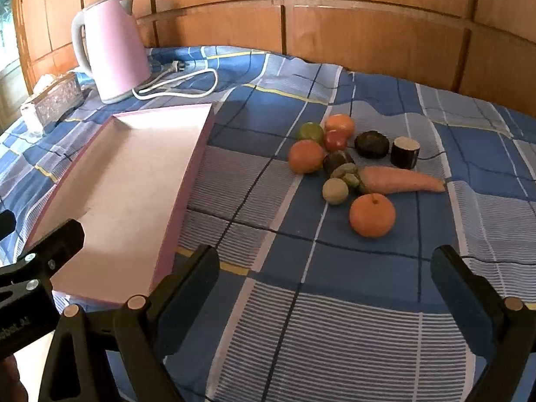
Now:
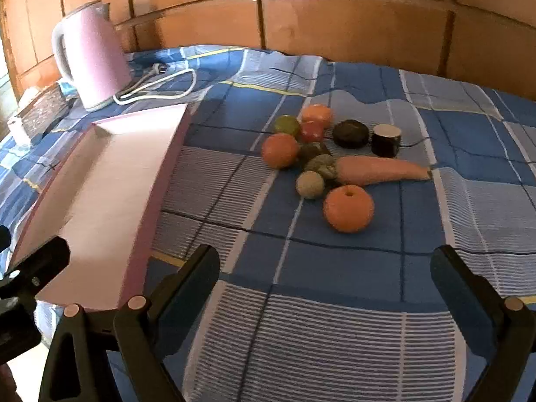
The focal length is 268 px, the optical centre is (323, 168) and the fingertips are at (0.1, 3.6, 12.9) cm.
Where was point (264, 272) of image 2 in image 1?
[292, 271]
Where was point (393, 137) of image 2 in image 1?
[412, 150]
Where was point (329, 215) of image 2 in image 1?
[354, 220]
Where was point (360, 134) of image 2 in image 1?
[381, 146]
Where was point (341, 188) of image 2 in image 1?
[366, 196]
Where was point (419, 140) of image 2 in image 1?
[436, 153]
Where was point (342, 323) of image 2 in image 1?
[364, 321]
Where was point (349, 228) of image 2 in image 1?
[372, 233]
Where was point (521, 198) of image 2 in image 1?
[527, 213]
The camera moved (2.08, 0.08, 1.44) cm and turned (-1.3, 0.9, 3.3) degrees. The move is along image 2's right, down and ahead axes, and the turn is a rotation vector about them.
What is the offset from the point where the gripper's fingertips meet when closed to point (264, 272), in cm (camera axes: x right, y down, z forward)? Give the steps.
Same point in image 1: (292, 271)
Lens distortion: too large to triangulate
Depth ≈ 18.3 cm
Right of the camera ≈ -4.4 cm
Down from the camera ≈ 7.6 cm
Offset = (right, down, depth) − fingertips = (-4.4, 7.6, 18.3) − (0.1, 3.6, 12.9) = (-4.5, 4.0, 5.4) cm
Is that point where the fingertips would close? no
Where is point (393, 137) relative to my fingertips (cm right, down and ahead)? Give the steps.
Same point in image 1: (412, 150)
Lens distortion: too large to triangulate
Depth ≈ 28.5 cm
Right of the camera ≈ 7.6 cm
Down from the camera ≈ -3.4 cm
Offset = (right, down, depth) − fingertips = (7.6, -3.4, 28.5) − (0.1, 3.6, 12.9) = (7.5, -7.0, 15.6) cm
Is that point where the fingertips would close? no
